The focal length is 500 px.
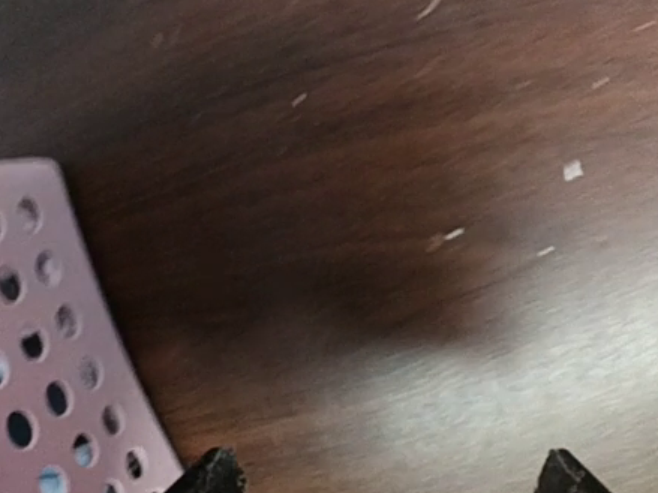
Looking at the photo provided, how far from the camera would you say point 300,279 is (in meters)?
0.134

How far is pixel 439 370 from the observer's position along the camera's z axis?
0.133 meters

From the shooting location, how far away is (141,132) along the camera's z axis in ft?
0.437

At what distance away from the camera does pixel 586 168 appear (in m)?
0.115

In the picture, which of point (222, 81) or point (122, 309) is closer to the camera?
point (222, 81)

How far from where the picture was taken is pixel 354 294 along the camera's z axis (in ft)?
0.435

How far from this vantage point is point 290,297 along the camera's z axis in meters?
0.136

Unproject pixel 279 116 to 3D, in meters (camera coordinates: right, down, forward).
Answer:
(-0.013, -0.033, 0.126)

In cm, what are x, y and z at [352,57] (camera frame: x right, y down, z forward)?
(0.5, -4.7, 11.9)

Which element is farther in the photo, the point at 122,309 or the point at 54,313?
the point at 122,309

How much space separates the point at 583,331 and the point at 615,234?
0.028 m

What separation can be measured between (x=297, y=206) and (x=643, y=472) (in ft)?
0.454

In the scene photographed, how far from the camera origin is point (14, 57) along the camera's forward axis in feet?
0.445

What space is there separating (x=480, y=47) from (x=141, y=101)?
0.302ft

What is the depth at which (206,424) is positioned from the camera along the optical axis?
0.151 metres

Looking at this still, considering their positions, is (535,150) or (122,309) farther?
(122,309)

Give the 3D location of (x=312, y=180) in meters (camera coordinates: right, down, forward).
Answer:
(-0.004, -0.017, 0.128)

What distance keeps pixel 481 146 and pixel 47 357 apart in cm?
12.2

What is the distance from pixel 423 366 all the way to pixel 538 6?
10.0 centimetres

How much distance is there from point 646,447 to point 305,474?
109mm

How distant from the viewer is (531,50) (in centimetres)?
11.1
